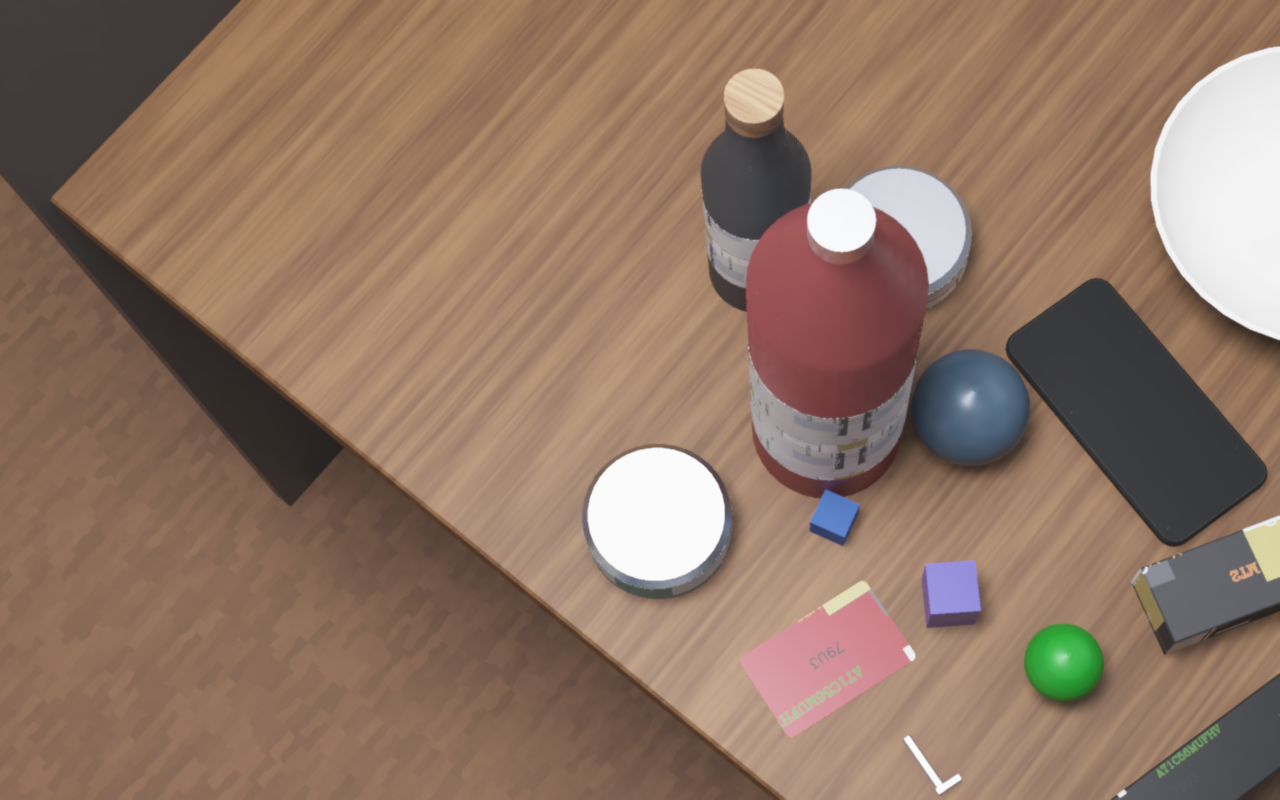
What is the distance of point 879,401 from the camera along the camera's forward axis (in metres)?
1.062

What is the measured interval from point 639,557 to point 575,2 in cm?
37.4

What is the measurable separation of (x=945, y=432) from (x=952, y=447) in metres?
0.010

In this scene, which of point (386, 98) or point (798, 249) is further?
point (386, 98)

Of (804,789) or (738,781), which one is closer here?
(804,789)

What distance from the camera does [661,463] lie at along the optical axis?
119.4cm

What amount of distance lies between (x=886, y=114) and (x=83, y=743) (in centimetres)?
103.9

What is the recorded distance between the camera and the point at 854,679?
46.58 inches

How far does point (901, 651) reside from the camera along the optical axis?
3.892ft

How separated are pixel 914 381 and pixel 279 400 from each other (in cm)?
73.4

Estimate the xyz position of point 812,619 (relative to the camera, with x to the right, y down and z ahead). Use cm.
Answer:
(9.8, 12.5, 119.5)

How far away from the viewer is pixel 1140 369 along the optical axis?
4.005 ft

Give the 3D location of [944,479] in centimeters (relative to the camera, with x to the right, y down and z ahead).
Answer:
(17.7, 4.6, 121.6)

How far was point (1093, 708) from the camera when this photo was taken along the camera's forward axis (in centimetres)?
117.0

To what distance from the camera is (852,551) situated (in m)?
1.207

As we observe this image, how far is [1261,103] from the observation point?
1249 mm

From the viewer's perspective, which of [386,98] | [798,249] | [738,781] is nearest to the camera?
[798,249]
